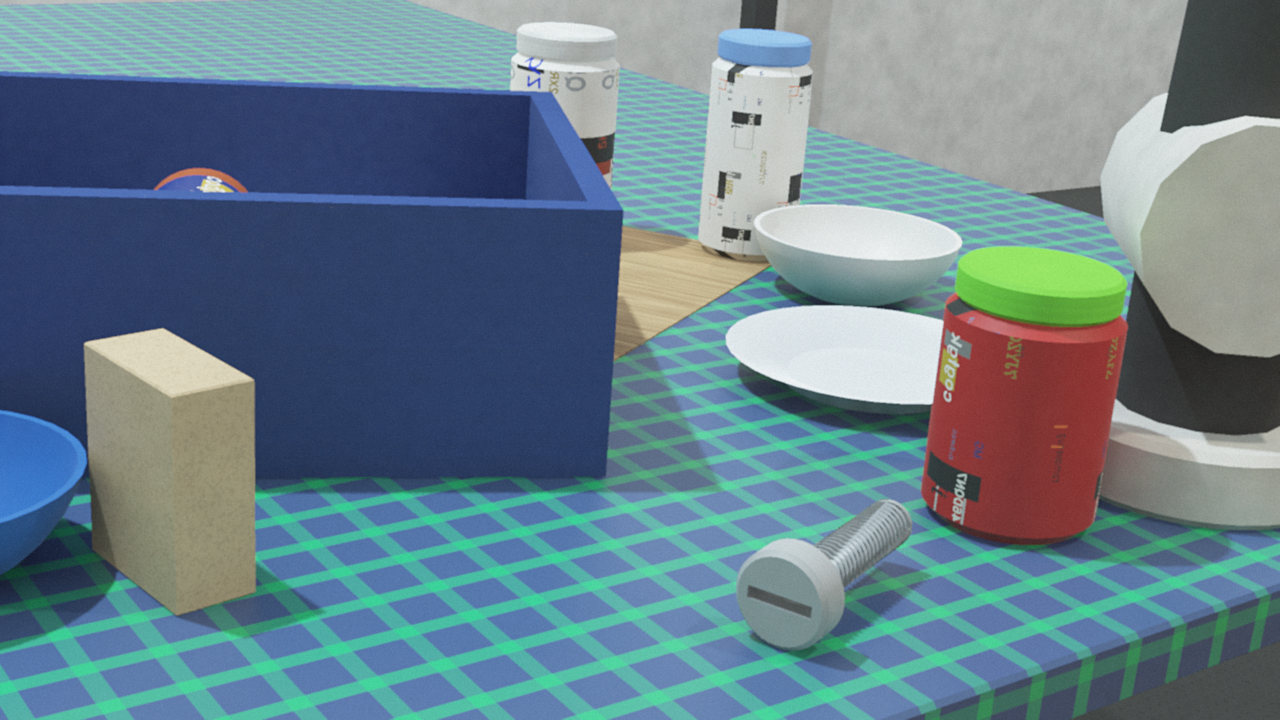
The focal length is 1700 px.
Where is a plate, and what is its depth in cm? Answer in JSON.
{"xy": [845, 355], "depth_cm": 91.6}
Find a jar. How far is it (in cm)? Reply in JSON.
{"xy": [1024, 394], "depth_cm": 68.2}
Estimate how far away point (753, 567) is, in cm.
60.6
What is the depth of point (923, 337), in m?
0.931
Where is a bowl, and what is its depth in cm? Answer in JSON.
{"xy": [858, 240], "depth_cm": 108.4}
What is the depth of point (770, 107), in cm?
105.3
